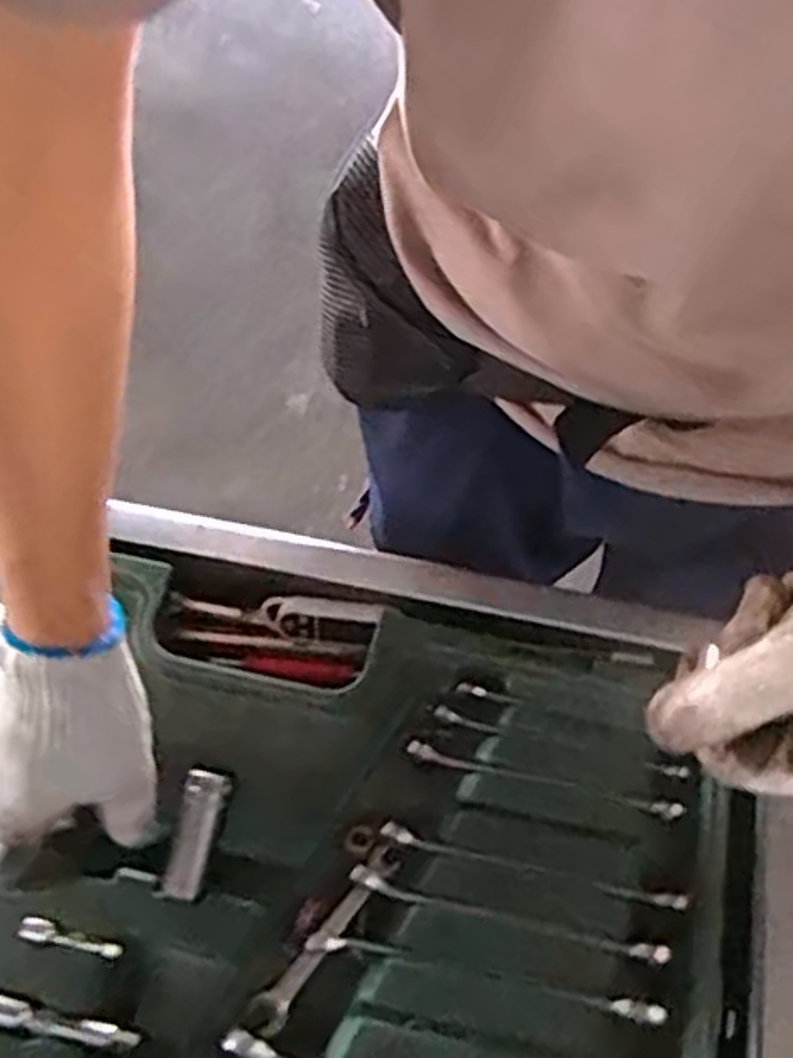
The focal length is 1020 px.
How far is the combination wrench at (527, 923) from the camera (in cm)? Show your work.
Edges: (350, 875), (670, 958)
True size parallel to the image plane ≈ 18.7 cm
Apparent size = √((670 - 350)² + (958 - 875)²) = 331 px
Distance = focal length · true size / apparent size = 1020 · 18.7 / 331 = 57.6 cm
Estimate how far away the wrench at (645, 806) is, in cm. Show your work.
Edges: (406, 747), (682, 815)
True size parallel to the image plane ≈ 16.4 cm
Apparent size = √((682 - 406)² + (815 - 747)²) = 284 px
Distance = focal length · true size / apparent size = 1020 · 16.4 / 284 = 58.9 cm
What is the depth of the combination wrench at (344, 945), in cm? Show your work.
Edges: (308, 942), (667, 1020)
True size parallel to the image plane ≈ 20.6 cm
Apparent size = √((667 - 308)² + (1020 - 942)²) = 367 px
Distance = focal length · true size / apparent size = 1020 · 20.6 / 367 = 57.3 cm
